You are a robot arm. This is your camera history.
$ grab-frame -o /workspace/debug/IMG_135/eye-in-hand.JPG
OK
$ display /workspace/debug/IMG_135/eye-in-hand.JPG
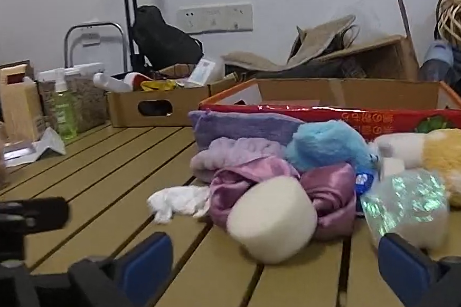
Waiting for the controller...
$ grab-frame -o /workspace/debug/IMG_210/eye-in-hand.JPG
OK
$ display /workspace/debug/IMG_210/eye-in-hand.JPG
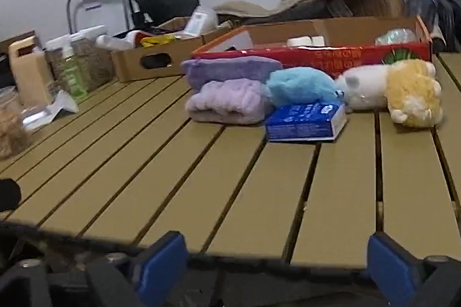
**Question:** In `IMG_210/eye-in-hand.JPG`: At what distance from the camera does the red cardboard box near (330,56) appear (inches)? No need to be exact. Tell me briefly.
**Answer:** 19 inches from the camera.

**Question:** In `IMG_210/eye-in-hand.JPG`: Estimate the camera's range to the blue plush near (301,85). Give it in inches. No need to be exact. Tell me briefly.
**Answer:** That's 16 inches.

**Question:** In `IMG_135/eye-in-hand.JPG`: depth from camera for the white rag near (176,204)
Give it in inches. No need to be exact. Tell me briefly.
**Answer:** Close to 14 inches.

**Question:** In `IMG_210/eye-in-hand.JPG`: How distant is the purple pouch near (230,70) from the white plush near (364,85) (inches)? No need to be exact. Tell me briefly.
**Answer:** Approximately 7 inches.

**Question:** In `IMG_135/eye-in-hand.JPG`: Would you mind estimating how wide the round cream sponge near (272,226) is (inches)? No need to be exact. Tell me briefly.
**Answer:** I'd estimate 2 inches.

